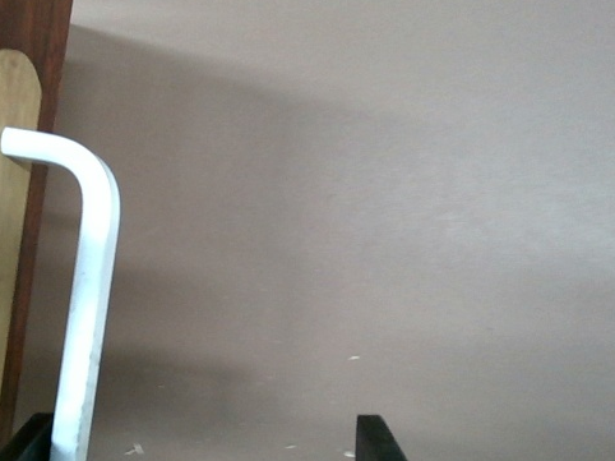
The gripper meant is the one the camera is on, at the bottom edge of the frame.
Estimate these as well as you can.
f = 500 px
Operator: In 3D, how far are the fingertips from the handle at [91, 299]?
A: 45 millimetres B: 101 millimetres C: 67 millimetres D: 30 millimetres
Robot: C
